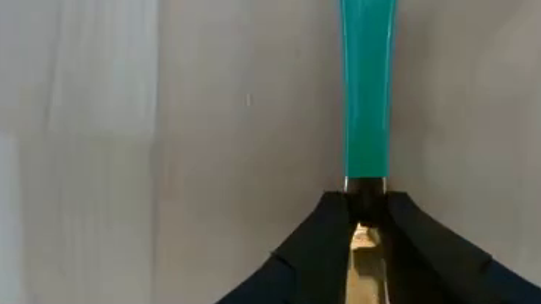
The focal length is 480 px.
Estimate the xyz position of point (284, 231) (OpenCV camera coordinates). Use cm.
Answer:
(0.3, 1.6, 9.9)

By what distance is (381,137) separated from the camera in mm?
92

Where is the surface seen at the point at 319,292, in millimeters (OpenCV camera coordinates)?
(7, 19, 64)

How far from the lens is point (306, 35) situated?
0.302 ft

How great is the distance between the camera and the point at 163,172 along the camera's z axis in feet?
0.326

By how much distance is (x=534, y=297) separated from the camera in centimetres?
6.0

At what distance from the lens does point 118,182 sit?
0.101 m

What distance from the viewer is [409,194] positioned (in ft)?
0.305

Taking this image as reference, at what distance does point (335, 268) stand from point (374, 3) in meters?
0.050

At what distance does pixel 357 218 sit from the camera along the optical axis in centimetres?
9.6

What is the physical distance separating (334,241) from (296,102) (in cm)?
3.0

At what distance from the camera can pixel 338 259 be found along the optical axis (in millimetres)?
77

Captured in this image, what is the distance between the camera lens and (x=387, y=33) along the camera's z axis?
9.0 cm

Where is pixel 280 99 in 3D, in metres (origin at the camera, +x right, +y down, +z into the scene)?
(0.002, -0.011, 0.094)
